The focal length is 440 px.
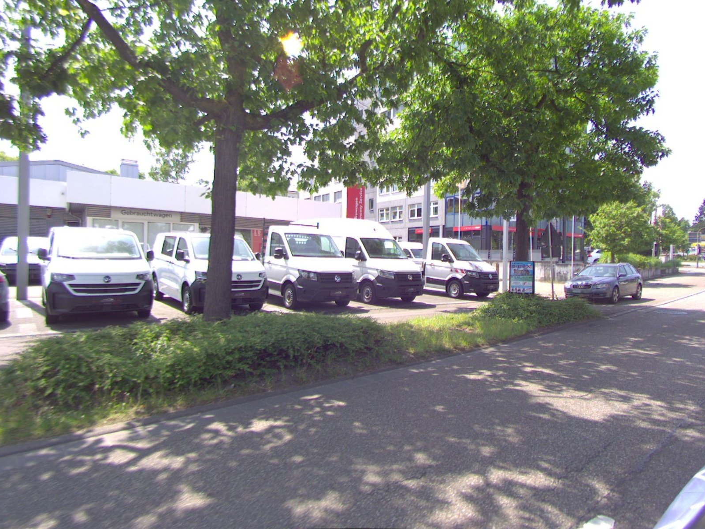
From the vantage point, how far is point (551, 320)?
10124mm

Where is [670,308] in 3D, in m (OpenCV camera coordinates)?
(10.33, 1.38, 14.09)

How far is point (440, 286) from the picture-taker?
17.5 metres

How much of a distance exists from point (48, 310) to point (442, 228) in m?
41.9

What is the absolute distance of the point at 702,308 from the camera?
13.8 metres

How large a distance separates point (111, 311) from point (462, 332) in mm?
7076

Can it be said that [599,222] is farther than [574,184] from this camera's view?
Yes

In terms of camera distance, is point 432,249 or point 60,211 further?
point 60,211

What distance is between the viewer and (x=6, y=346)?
23.2 feet

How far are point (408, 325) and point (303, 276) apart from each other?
362 cm

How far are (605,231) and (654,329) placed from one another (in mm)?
19872

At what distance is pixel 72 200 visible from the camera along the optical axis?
1665 centimetres

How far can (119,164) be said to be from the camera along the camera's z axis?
75.2 ft

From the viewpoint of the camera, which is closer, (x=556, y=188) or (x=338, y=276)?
(x=338, y=276)

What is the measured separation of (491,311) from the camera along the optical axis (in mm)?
11092

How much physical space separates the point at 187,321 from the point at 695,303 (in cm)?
1710

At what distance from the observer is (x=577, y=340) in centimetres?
854

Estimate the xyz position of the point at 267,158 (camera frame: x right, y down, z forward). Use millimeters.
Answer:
(-1551, -1871, 8016)

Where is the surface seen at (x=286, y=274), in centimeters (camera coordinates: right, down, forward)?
(-186, 27, 1235)

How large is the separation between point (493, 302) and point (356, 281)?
391cm

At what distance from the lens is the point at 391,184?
33.6ft

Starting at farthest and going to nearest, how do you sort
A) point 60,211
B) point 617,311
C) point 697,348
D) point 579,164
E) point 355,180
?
point 60,211 > point 579,164 > point 617,311 > point 355,180 > point 697,348

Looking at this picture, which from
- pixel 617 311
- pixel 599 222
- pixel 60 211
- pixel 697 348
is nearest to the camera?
pixel 697 348
